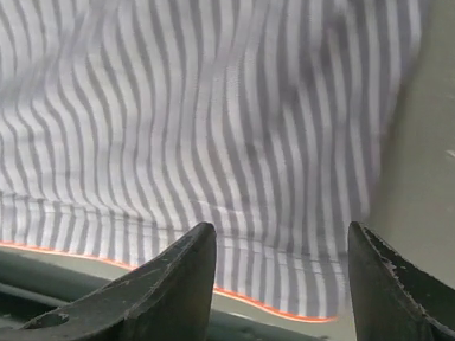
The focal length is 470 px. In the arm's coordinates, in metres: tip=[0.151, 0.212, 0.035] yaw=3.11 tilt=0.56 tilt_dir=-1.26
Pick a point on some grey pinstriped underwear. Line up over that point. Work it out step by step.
Grey pinstriped underwear: pixel (152, 58)
Going straight down, the gripper lands at: (296, 198)
Gap right in the image ≈ -0.052 m
Gap up in the image ≈ 0.050 m
Image right, in the arm's axes = (cos(yaw), sin(yaw)) = (cos(3.11), sin(3.11)) = (-1.000, 0.032)
Image up, in the arm's axes = (-sin(yaw), cos(yaw)) = (-0.032, -1.000)
Move = gap right · image right + gap up · image up = -0.052 · (-1.000, 0.032) + 0.050 · (-0.032, -1.000) = (0.050, -0.052) m
Target = tip + move = (0.151, 0.212) + (0.050, -0.052) = (0.201, 0.160) m
Length of the move = √(0.050² + (-0.052)²) = 0.072 m
Lined up to begin with (within 0.02 m)? 0.072 ≥ 0.02, so no
